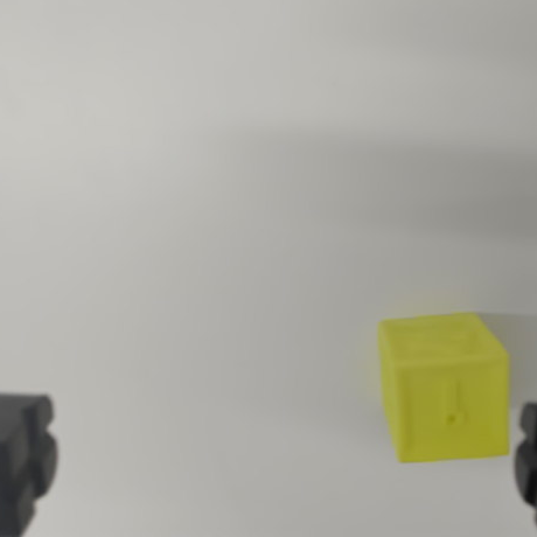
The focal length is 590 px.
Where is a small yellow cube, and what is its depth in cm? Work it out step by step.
Location: (444, 364)
Edges: (441, 316), (451, 458)
Apparent span = √((451 − 441)² + (458 − 316)²) = 142 px
True span ≈ 7.2 cm
Distance from the camera = focal length × true span / apparent span = 590 × 7.2 / 142 = 29.9 cm
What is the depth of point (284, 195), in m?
0.306
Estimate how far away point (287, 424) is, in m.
0.344
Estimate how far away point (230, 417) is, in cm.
34.3
